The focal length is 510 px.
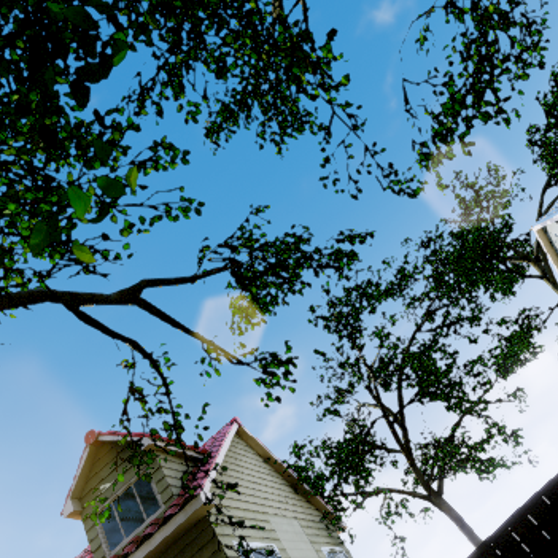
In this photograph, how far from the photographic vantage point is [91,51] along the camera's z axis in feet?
8.44

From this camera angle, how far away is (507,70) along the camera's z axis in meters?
8.77

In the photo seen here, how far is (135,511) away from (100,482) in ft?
4.07

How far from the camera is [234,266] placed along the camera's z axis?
10.7 m

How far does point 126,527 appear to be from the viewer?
11544 millimetres

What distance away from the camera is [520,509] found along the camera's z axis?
13.9 feet

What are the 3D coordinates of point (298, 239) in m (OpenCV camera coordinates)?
(0.47, -0.88, 10.97)

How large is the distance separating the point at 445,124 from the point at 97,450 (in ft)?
35.2

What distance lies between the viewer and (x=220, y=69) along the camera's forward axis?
34.6ft

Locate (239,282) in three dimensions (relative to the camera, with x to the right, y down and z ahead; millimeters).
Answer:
(-791, 46, 11112)

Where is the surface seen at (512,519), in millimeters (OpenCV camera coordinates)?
(2021, 2055, 4231)

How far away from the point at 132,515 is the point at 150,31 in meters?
9.71

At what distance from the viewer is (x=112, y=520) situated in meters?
11.8

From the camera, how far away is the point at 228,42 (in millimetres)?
9314

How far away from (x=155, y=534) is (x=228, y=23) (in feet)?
33.9

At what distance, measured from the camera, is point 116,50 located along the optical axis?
212cm

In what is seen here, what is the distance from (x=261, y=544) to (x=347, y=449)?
9712 millimetres
